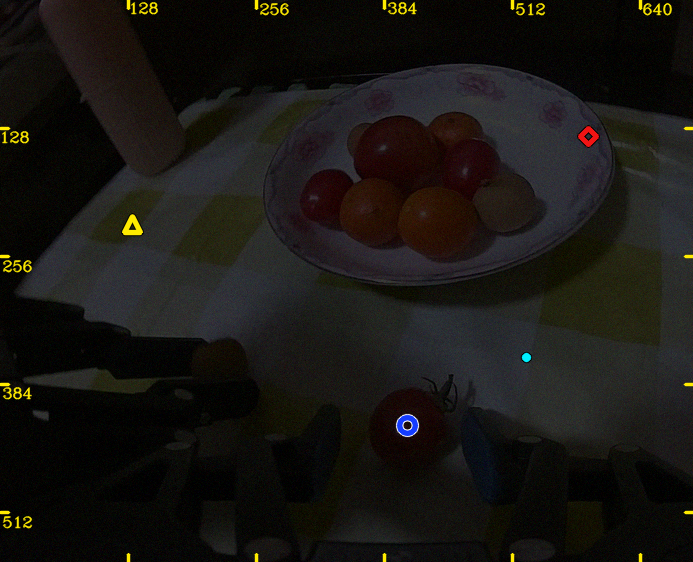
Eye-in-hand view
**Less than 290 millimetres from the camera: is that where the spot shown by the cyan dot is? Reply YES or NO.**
YES

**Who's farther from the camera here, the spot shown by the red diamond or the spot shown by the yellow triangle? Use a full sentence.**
In this photo, of the spot shown by the red diamond and the spot shown by the yellow triangle, the more distant one is the spot shown by the yellow triangle.

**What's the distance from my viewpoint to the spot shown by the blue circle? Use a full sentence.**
The camera depth at the spot shown by the blue circle is 143 millimetres.

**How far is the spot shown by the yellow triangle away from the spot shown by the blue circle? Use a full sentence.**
Going straight from the spot shown by the yellow triangle to the spot shown by the blue circle covers 269 millimetres.

